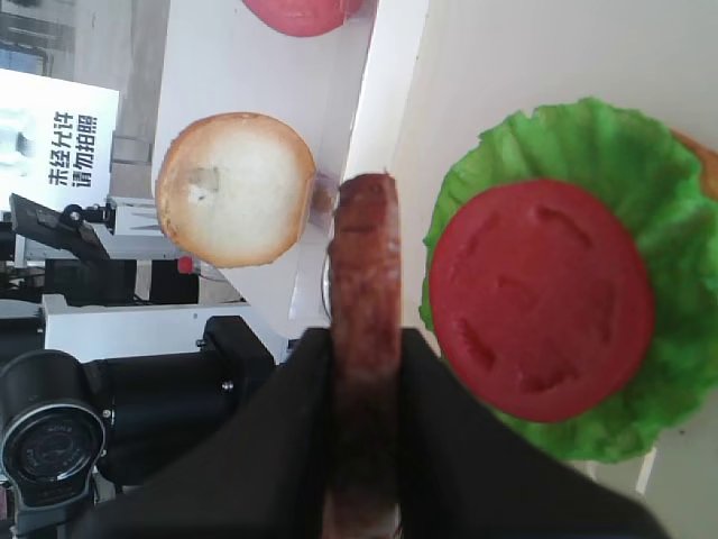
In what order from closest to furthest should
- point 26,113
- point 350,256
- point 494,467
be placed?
point 494,467
point 350,256
point 26,113

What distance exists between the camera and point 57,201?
2399 mm

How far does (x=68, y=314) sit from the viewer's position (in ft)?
2.694

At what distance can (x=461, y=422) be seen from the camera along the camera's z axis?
80 millimetres

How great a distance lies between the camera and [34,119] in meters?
2.268

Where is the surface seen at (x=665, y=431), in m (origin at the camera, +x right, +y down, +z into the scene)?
(0.097, 0.057, 0.176)

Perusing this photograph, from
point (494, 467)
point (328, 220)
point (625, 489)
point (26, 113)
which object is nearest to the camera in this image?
point (494, 467)

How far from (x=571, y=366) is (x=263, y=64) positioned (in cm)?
34.5

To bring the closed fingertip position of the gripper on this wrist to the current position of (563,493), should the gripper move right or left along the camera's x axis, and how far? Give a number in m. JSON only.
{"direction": "right", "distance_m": 0.022}

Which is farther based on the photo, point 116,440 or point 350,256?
point 116,440

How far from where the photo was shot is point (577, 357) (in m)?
0.167

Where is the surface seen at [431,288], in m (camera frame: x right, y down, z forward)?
(0.027, 0.014, 0.216)

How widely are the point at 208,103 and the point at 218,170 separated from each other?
246 millimetres

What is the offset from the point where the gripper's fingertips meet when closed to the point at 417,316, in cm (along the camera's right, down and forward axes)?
(2.9, 0.7, 15.3)

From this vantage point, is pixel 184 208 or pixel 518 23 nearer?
pixel 518 23

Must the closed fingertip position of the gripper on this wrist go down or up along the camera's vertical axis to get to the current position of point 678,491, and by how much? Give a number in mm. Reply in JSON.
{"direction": "down", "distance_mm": 50}

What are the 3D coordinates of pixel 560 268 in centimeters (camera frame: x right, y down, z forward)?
(6.2, 0.5, 17.2)

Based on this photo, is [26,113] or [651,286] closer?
[651,286]

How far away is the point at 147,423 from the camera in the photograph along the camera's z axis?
393mm

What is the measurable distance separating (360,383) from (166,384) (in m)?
0.346

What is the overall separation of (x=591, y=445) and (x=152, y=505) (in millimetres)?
149

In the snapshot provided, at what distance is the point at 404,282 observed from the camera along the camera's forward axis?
0.284m

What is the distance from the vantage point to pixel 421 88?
27.6 cm

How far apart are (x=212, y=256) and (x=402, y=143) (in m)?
0.127

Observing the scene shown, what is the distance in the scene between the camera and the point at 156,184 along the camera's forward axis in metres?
0.301

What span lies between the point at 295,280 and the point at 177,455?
0.545 ft

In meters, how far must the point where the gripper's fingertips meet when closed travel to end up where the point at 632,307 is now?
0.084
